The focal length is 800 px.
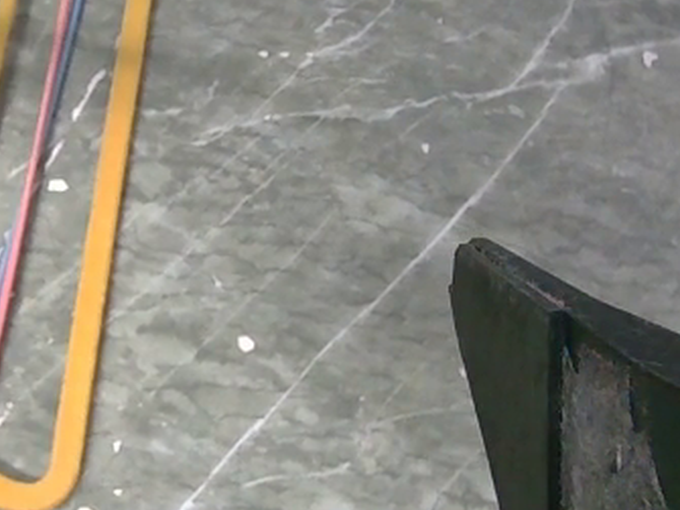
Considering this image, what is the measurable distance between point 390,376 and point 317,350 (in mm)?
34

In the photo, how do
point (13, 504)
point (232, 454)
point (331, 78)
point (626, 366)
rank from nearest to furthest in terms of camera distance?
1. point (626, 366)
2. point (13, 504)
3. point (232, 454)
4. point (331, 78)

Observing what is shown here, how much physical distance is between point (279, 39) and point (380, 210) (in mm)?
102

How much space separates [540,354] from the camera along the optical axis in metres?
0.112

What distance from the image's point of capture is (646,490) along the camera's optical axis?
0.089 metres

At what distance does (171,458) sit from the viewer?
33.6 centimetres

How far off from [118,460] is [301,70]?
0.663 ft

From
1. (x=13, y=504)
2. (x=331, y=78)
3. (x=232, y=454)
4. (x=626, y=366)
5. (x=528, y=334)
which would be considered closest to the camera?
(x=626, y=366)

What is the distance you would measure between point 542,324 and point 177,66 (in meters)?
0.310

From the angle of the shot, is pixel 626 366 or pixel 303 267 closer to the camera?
pixel 626 366

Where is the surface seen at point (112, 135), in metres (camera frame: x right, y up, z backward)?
(-0.107, 0.056, -0.365)

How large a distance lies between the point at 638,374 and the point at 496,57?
0.355m

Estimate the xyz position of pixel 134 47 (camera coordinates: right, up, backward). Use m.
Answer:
(-0.102, 0.102, -0.380)

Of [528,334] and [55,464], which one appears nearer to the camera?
[528,334]

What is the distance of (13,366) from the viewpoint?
1.088 feet

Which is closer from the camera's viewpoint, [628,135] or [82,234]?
[82,234]

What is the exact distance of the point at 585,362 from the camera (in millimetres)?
102

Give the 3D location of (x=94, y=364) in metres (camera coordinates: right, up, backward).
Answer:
(-0.104, -0.047, -0.337)

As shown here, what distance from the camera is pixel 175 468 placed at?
0.335 metres

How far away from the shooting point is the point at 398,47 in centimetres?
41.1

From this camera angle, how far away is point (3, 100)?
36.1 cm

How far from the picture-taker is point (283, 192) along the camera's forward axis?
0.377 m

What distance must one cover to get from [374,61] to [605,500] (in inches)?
13.13
